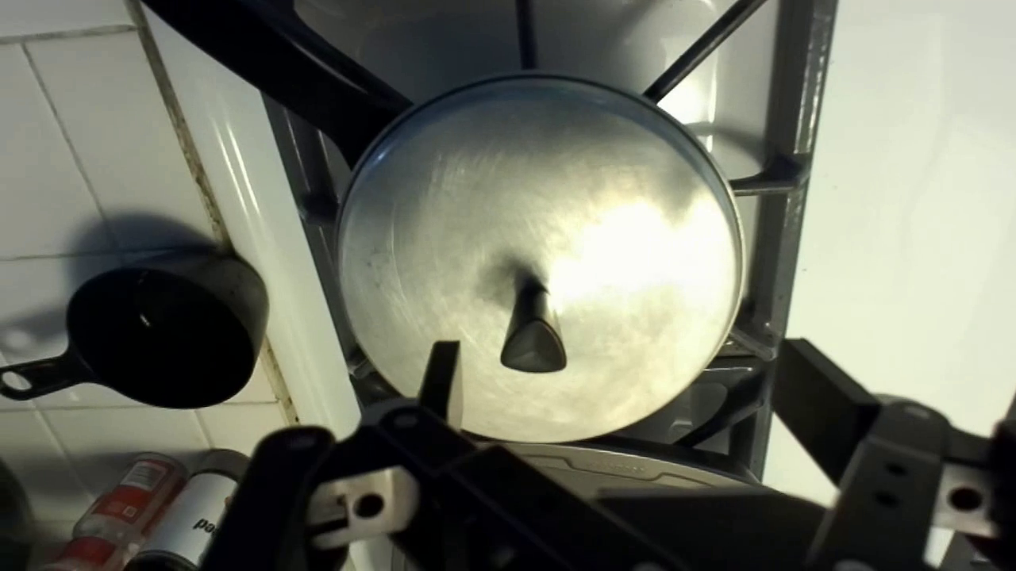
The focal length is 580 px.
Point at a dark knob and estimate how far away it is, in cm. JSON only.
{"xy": [534, 347], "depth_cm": 19.3}
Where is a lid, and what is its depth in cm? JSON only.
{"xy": [541, 227], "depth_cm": 20.7}
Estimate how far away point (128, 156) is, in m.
0.301
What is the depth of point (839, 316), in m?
0.331
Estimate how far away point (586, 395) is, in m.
0.244
